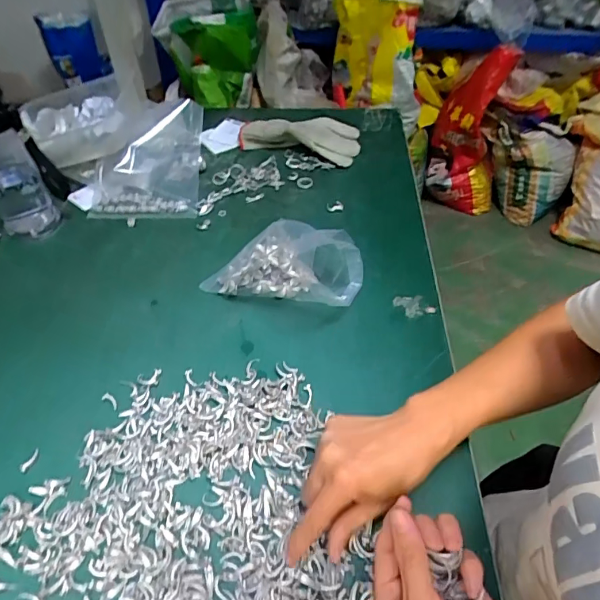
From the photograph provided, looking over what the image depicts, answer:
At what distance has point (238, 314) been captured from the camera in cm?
51.7

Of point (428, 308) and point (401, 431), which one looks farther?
point (428, 308)

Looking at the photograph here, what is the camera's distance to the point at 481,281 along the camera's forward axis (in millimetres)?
1635

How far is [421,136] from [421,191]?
8.21 inches

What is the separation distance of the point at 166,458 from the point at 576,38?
6.041ft

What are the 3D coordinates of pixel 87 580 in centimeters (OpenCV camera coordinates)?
(-15.6, 20.5, 33.5)

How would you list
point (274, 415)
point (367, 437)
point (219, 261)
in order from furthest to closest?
point (219, 261) → point (274, 415) → point (367, 437)

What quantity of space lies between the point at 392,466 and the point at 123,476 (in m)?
0.225

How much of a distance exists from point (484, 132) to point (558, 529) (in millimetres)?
1682

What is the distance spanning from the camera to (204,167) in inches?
27.70

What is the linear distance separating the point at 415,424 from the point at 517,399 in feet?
0.316

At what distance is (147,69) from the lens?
6.402ft

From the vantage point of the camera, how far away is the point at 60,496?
1.232 feet

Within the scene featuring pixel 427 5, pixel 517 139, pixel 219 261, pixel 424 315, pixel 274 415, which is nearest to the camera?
pixel 274 415

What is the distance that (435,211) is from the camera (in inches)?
72.79

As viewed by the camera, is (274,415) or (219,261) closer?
(274,415)

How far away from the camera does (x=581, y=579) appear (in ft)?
0.696

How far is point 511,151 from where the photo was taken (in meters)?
1.637

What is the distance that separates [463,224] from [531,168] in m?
0.301

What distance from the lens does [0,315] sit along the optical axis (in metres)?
0.515

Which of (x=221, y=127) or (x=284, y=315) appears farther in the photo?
(x=221, y=127)

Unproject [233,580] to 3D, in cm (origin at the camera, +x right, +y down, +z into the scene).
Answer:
(-4.9, 20.5, 33.5)

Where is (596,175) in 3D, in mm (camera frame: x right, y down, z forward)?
(989, -415, 1530)
